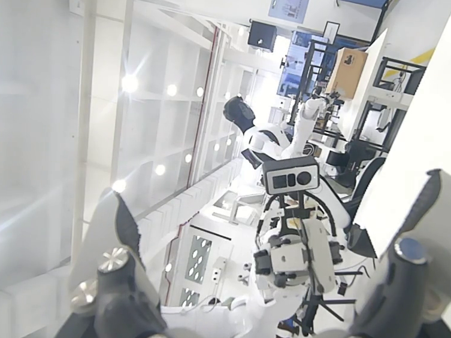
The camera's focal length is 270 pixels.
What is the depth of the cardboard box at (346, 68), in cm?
158.0
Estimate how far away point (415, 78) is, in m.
2.053
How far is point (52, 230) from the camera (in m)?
4.323
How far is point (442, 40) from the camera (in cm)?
51.2
